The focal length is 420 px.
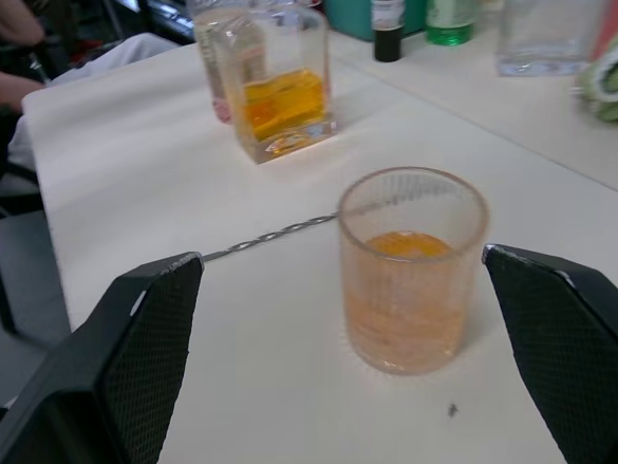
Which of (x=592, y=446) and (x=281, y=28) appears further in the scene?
(x=281, y=28)

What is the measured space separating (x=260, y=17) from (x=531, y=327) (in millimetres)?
332

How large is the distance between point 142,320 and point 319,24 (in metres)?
0.340

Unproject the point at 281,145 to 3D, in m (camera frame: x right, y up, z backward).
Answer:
(-0.026, 0.084, -0.399)

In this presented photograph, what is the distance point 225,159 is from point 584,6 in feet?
1.321

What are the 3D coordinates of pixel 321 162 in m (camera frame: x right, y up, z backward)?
(0.012, 0.066, -0.392)

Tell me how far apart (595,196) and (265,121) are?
0.276 m

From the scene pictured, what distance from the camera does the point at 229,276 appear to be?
29.6 cm

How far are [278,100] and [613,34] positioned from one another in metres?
0.333

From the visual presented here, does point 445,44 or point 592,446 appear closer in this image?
point 592,446

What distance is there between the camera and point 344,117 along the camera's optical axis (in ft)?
1.468

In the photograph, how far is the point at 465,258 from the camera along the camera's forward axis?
0.173 m

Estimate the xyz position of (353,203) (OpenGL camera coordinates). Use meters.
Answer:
(0.022, 0.015, -0.209)

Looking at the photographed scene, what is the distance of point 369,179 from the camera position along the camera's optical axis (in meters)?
0.211

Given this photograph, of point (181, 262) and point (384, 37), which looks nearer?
point (181, 262)

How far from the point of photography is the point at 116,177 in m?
0.404

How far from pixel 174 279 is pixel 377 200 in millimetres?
153

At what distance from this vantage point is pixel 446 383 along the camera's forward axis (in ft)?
0.742

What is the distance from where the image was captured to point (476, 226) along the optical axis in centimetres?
18.3

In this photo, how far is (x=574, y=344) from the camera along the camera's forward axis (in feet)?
0.232

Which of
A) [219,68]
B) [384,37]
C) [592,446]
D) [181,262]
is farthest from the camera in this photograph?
[384,37]

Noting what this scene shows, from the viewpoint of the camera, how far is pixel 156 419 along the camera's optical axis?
7.4cm

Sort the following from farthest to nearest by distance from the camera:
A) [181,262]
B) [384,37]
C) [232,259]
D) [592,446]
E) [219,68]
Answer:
1. [384,37]
2. [219,68]
3. [232,259]
4. [181,262]
5. [592,446]
